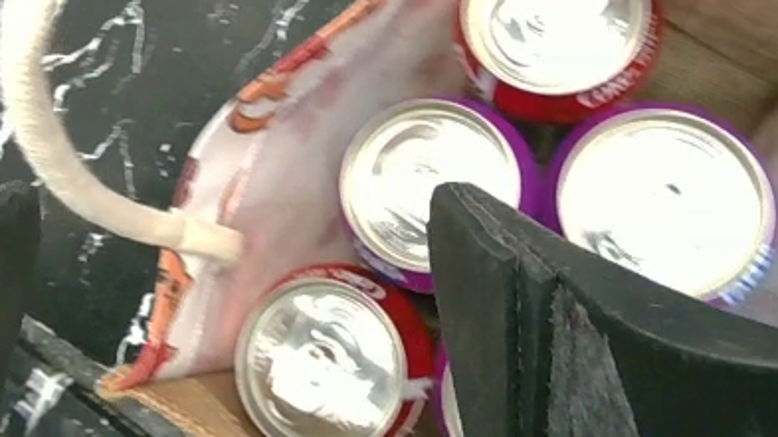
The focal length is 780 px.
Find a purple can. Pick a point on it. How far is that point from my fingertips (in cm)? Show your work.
Where the fingertips would meet: pixel (234, 198), depth ≈ 14.9 cm
Purple can: pixel (422, 143), depth ≈ 24.5 cm
Forward = object depth − fingertip depth = 24.5 − 14.9 = 9.6 cm
Right of the fingertips ≈ 5.4 cm
Down from the fingertips ≈ -0.6 cm
Straight-line distance = √(forward² + right² + down²) = √(9.6² + 5.4² + (-0.6)²) = 11.0 cm
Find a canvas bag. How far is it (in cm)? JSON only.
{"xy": [765, 14], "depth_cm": 23.0}
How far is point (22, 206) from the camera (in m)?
0.142
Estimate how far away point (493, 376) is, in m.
0.112
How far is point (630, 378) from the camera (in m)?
0.072
